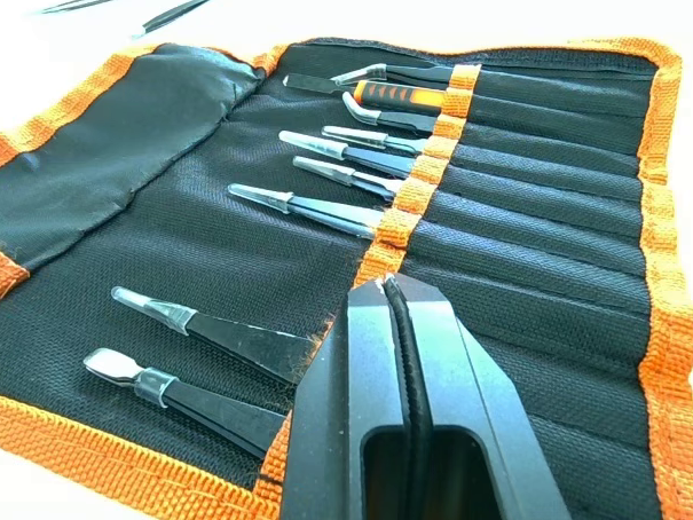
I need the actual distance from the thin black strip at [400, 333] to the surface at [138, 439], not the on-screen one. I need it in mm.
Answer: about 68 millimeters
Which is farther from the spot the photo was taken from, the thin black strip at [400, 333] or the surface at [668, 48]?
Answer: the surface at [668, 48]
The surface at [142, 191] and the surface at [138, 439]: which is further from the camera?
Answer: the surface at [142, 191]
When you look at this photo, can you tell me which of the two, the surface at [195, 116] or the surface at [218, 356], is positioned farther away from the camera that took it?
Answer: the surface at [195, 116]
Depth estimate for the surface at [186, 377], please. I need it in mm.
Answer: about 111 millimeters
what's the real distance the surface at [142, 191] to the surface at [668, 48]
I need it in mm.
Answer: about 218 millimeters
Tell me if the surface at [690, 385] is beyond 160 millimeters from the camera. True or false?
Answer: false
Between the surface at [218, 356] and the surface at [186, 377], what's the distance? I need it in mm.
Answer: about 9 millimeters
